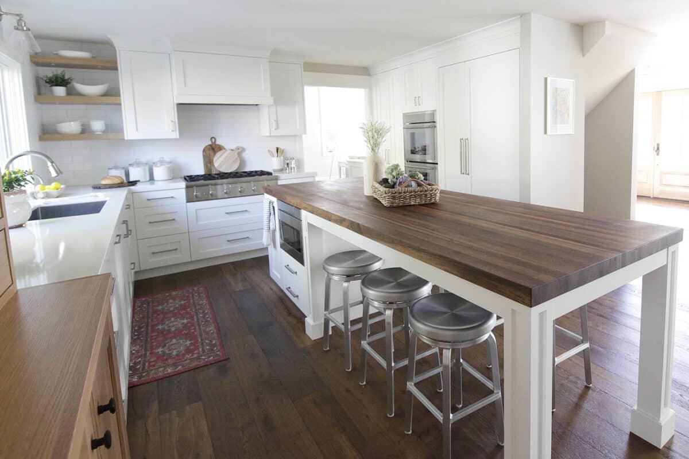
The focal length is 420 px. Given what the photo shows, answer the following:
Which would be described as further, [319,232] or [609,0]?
[609,0]

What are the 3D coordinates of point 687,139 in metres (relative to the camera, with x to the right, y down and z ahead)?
(6.15, -1.61, 7.59)

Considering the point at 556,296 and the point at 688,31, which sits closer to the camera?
the point at 556,296

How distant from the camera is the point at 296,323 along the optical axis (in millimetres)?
3113

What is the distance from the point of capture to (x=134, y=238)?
4.16m

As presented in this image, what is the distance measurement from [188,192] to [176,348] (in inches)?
81.5

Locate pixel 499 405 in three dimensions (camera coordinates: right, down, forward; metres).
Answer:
(0.65, 0.74, 1.77)

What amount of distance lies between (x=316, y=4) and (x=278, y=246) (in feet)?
6.65

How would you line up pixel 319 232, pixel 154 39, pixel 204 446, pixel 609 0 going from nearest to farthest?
pixel 204 446, pixel 319 232, pixel 609 0, pixel 154 39

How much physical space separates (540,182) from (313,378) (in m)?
3.22

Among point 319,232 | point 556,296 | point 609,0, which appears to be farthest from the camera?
point 609,0

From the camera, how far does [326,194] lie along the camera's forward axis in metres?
2.85

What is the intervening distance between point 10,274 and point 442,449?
161 cm

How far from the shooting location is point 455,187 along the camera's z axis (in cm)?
519

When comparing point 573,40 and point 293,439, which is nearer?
point 293,439

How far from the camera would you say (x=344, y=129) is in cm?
1022

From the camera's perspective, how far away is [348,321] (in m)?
2.38

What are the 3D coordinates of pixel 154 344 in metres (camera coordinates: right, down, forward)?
(-1.29, 0.78, 2.88)

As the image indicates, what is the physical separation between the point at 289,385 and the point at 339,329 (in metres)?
0.73

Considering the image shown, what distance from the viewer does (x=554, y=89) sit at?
4.27 meters

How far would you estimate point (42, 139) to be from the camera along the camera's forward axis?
4.06 meters

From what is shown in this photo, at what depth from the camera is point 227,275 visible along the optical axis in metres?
4.37

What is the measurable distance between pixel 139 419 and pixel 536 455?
184 centimetres
